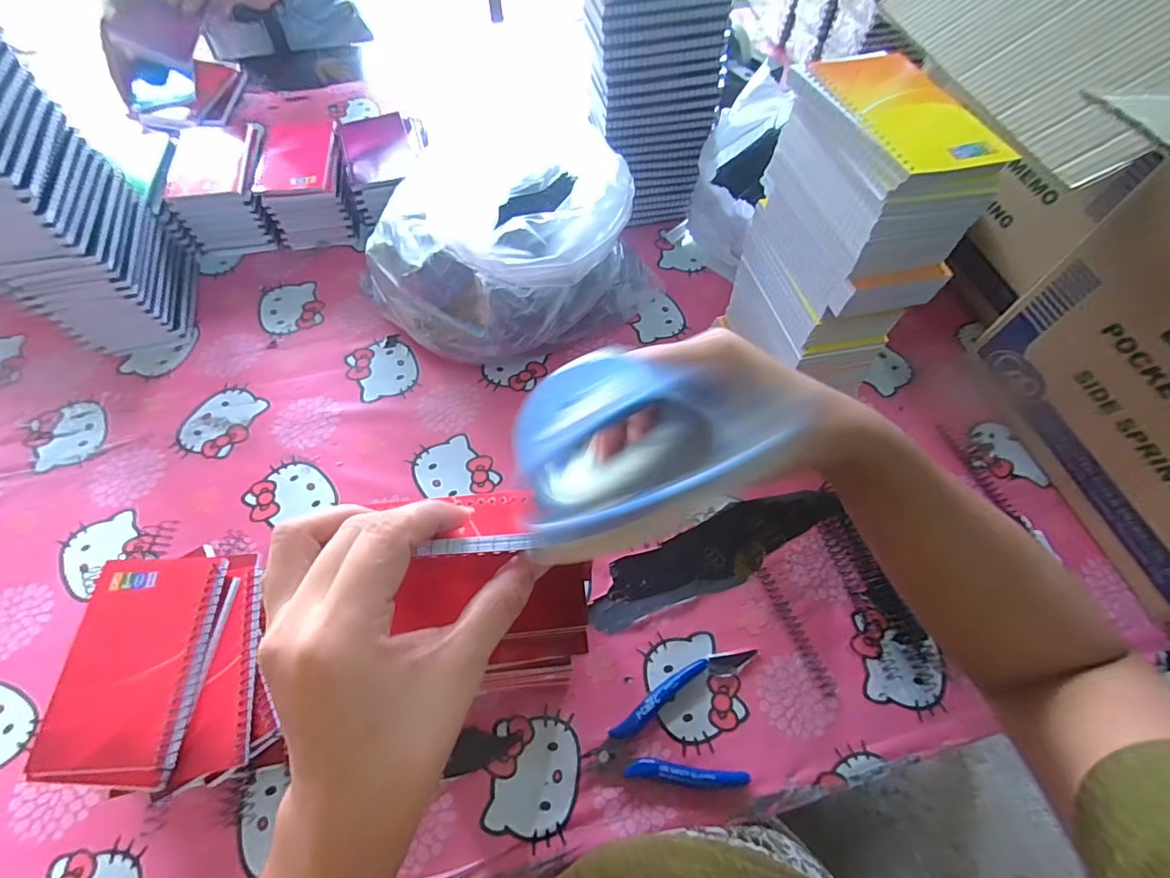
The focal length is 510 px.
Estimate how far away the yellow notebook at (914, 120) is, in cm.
33.4
